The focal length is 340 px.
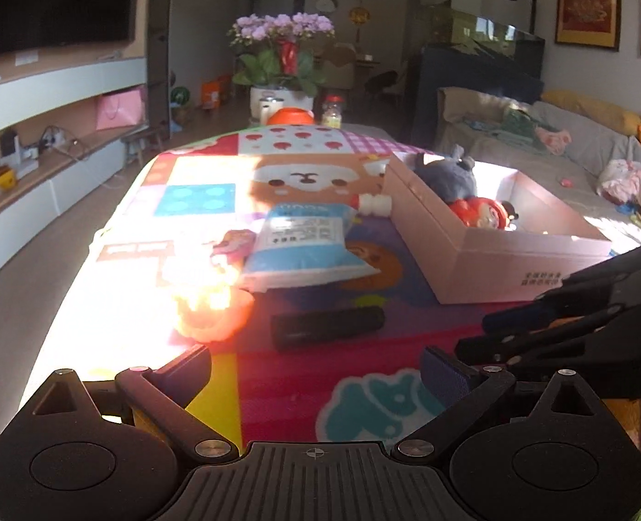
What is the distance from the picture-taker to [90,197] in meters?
1.572

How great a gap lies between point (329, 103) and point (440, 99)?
108.5 centimetres

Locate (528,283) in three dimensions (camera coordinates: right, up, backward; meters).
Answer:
(0.179, -0.019, -0.258)

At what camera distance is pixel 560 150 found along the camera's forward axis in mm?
1409

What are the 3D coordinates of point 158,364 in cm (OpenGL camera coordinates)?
(-9.9, -6.3, -18.7)

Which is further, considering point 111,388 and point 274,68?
point 274,68

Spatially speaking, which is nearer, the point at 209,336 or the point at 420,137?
the point at 209,336

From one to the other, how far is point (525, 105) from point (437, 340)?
229.1 cm

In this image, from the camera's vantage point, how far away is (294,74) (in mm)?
1179

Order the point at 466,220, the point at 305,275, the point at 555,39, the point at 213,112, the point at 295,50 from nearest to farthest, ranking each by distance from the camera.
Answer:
1. the point at 305,275
2. the point at 466,220
3. the point at 295,50
4. the point at 555,39
5. the point at 213,112

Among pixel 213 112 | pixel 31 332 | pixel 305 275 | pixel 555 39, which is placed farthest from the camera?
pixel 213 112

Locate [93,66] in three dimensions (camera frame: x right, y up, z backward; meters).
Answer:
(-1.294, 1.120, -1.422)

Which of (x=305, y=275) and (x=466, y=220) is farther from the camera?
(x=466, y=220)

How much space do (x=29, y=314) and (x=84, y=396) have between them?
121.5 centimetres

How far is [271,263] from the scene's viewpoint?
0.772 ft

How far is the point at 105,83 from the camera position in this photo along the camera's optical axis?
63.30 inches

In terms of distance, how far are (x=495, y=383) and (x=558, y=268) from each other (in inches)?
9.27

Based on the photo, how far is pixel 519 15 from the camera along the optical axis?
6.478ft

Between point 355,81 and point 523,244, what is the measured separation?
4.027m

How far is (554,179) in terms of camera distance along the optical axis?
1058mm

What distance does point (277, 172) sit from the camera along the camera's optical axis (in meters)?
0.479

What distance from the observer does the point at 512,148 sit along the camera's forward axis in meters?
1.321

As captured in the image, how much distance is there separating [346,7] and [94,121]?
4641mm
